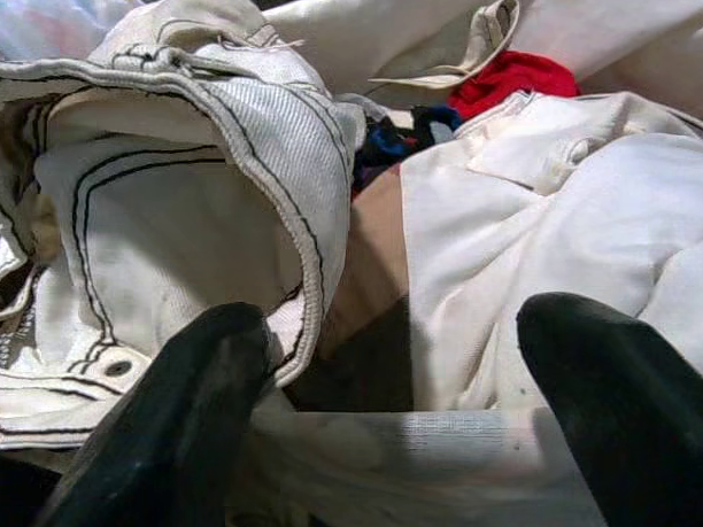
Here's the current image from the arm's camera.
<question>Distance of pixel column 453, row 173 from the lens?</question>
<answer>~22.3 cm</answer>
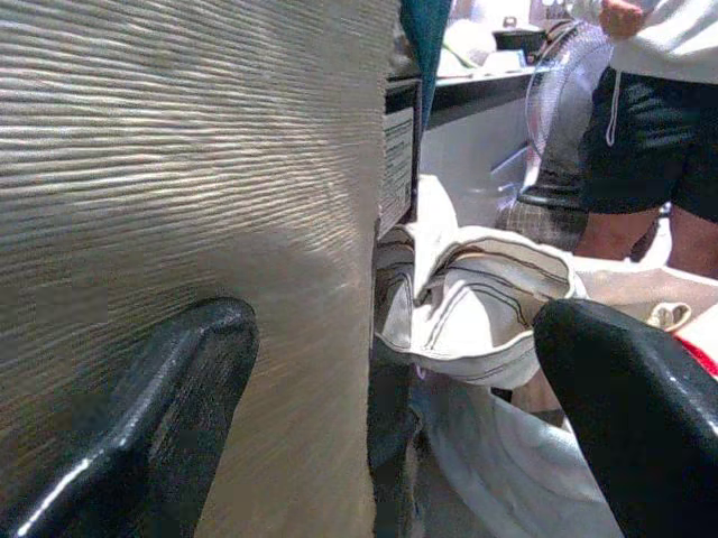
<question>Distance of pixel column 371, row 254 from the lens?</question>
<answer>~17.9 cm</answer>
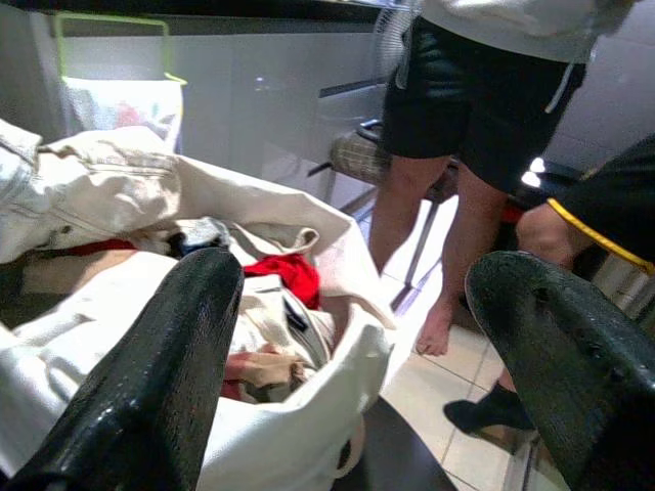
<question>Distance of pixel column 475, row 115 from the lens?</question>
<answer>~84.7 cm</answer>
